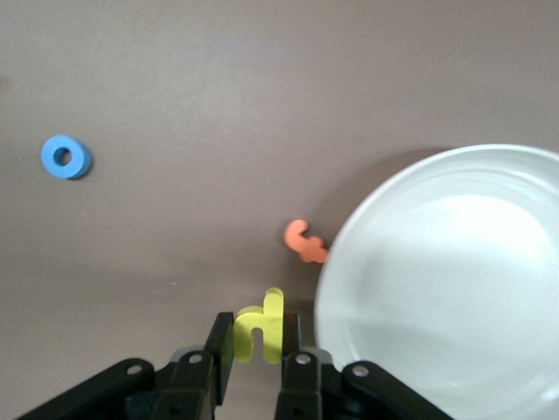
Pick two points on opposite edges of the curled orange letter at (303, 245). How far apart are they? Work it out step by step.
Actual span ≈ 1.6 cm
Endpoints: (296, 253), (314, 235)
Span in pixels = √((314 − 296)² + (253 − 235)²) = 25 px
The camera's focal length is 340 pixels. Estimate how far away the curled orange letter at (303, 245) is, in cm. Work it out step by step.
Depth = focal length × actual span / span in pixels = 340 × 1.6 / 25 = 21.8 cm
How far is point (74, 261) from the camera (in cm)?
21.4
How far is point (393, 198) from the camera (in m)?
0.199
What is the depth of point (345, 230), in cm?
18.8
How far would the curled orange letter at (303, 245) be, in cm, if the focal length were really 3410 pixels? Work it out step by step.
Depth = focal length × actual span / span in pixels = 3410 × 1.6 / 25 = 218.2 cm
